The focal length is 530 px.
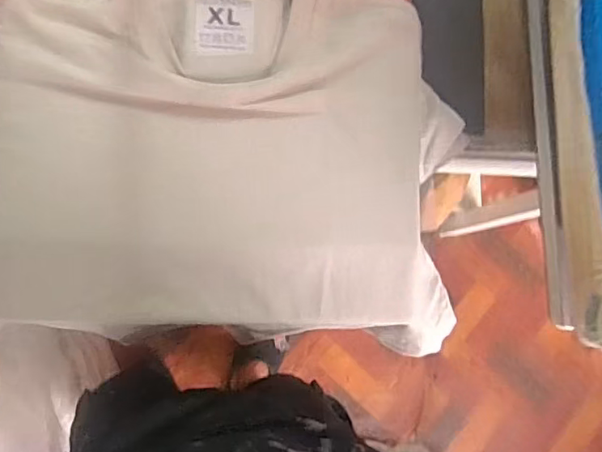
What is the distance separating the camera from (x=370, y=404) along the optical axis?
143.5 cm

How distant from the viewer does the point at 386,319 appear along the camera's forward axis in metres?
0.522

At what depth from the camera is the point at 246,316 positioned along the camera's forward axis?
0.492m

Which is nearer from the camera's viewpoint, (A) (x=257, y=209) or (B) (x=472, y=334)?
(A) (x=257, y=209)

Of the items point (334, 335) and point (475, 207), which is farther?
point (334, 335)

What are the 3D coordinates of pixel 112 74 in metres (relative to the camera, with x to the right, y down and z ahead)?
(-0.174, -0.139, 0.465)

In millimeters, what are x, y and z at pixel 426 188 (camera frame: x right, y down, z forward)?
(247, -77, 1133)

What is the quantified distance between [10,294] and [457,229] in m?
1.124

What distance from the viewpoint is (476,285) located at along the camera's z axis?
151.8 centimetres

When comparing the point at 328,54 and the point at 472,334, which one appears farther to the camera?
the point at 472,334

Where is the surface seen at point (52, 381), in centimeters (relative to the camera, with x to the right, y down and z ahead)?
(-41.6, 26.0, 82.9)

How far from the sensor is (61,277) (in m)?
0.462

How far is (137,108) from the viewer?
47.1 cm

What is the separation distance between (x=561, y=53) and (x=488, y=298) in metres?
1.113

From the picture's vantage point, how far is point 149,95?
475mm

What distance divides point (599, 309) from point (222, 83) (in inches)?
14.23

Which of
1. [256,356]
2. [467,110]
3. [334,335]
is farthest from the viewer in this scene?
[334,335]

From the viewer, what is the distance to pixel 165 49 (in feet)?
1.594

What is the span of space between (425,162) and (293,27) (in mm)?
214

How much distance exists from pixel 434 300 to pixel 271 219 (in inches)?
7.56

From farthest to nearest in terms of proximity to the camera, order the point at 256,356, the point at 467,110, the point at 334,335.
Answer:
the point at 334,335
the point at 256,356
the point at 467,110

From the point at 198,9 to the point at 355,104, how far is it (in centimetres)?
17.6

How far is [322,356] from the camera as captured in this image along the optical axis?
4.678ft
